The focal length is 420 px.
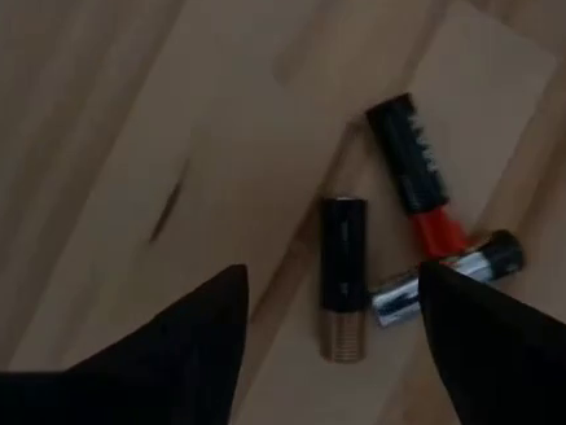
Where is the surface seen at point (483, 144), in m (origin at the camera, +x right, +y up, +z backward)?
(0.066, 0.022, -0.135)

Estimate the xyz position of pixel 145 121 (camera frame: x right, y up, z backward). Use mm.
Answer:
(-41, 27, -125)

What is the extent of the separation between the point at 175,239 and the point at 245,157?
0.108 feet

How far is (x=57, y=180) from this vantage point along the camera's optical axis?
125 mm

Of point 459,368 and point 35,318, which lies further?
point 35,318

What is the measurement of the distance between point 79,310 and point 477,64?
5.77 inches

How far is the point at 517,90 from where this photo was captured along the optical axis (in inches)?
5.28

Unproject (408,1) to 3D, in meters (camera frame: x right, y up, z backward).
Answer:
(0.039, 0.066, -0.129)

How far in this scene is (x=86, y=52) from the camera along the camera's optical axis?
0.122 meters

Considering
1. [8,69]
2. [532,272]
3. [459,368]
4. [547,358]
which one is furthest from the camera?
[532,272]

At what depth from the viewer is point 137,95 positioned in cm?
12.4

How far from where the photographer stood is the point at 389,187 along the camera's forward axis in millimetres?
133

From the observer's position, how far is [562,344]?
6.2 centimetres

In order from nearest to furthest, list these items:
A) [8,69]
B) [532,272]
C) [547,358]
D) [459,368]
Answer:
[547,358] → [459,368] → [8,69] → [532,272]

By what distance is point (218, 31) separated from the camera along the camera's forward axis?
12.5 cm

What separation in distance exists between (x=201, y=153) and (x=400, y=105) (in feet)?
0.200

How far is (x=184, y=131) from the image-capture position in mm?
126

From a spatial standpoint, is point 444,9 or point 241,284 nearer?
point 241,284

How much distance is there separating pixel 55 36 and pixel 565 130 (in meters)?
0.163

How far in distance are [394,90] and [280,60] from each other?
0.037m

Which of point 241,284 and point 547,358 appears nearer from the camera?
point 547,358

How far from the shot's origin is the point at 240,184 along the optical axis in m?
0.129

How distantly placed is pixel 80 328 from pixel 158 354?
82 mm
